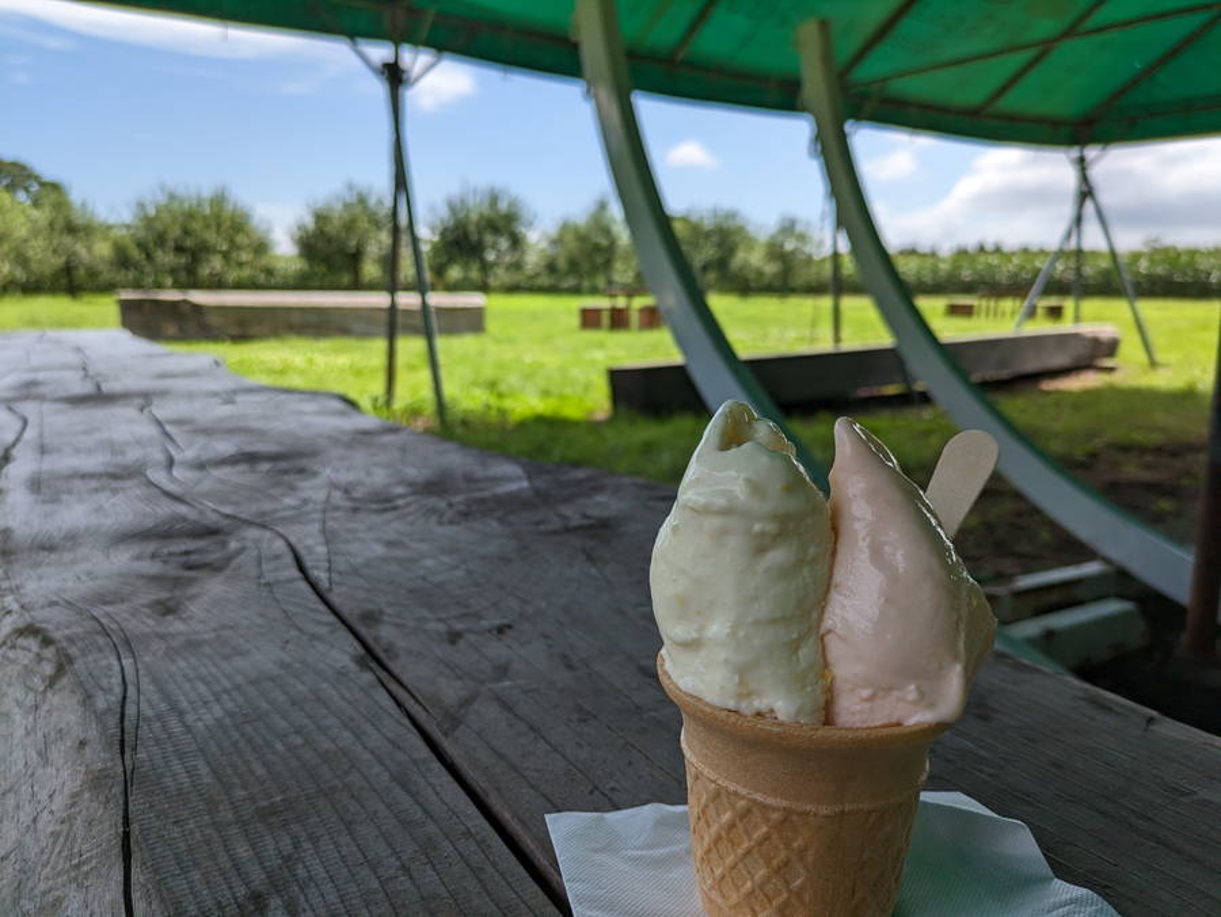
Judging by eye, the wooden ice cream stick is 244mm from the camera.
Judging by eye, the pink gelato scoop located at (894, 597) is 225mm from the camera.
Judging by eye, the vanilla gelato scoop located at (745, 573) is 228mm from the camera.
The pink gelato scoop located at (894, 597) has a width of 32mm.
